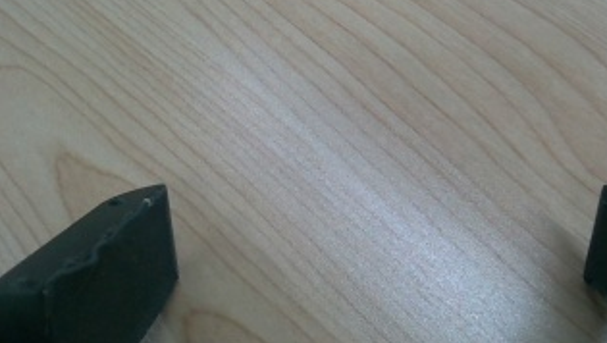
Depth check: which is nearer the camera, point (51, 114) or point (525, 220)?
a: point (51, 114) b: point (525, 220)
b
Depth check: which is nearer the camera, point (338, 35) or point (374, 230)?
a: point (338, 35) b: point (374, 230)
b
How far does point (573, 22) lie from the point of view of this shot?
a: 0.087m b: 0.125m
b
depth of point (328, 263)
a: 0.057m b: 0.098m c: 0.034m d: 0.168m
b
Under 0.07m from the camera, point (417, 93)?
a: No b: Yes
a
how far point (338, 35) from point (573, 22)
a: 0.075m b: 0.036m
a
